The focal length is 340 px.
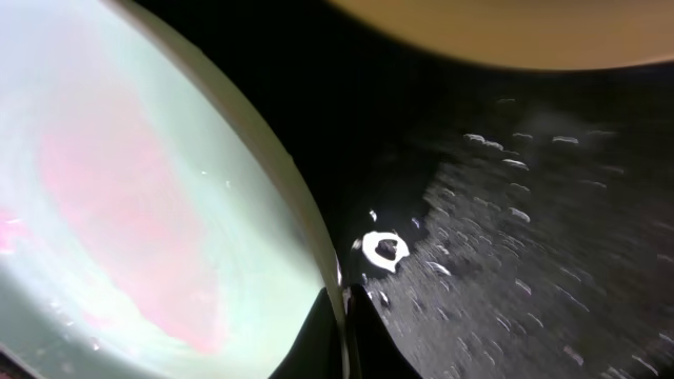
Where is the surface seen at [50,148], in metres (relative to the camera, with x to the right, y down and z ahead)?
(-0.106, -0.015, 0.127)

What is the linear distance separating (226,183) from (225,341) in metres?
0.065

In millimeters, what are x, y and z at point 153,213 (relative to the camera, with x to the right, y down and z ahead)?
(-67, 9, 126)

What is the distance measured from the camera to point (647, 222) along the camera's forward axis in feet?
0.367

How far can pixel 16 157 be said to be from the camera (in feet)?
0.434

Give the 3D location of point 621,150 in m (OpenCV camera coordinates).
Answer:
(0.089, -0.012, 0.105)

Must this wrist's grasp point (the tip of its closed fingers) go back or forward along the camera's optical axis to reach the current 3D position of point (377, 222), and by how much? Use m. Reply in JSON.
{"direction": "forward", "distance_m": 0.031}

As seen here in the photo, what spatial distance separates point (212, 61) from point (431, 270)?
0.352 ft

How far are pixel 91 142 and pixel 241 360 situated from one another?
9.8cm

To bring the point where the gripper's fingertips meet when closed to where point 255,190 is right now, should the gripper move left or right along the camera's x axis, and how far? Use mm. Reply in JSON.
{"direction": "left", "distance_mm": 24}

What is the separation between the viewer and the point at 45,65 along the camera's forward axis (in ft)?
0.363

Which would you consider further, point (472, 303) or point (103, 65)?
point (472, 303)

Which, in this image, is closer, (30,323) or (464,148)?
(464,148)

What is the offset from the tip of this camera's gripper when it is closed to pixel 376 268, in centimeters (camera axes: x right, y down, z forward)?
(1.7, -0.3, 3.9)

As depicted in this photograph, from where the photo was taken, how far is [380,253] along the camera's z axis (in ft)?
0.430

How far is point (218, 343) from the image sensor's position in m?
0.132

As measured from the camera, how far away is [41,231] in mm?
148

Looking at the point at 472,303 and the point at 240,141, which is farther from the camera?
the point at 472,303

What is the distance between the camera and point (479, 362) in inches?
5.78

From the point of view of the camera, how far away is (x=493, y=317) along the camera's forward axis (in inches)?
5.34

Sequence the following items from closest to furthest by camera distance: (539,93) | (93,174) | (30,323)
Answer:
(539,93), (93,174), (30,323)

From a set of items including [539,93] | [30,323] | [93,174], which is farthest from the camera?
[30,323]

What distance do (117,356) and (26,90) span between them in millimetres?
121

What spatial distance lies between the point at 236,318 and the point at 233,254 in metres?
0.027

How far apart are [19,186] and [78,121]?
0.050 meters

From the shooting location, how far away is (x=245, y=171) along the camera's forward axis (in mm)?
105

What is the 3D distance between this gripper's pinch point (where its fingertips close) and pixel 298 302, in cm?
1.8
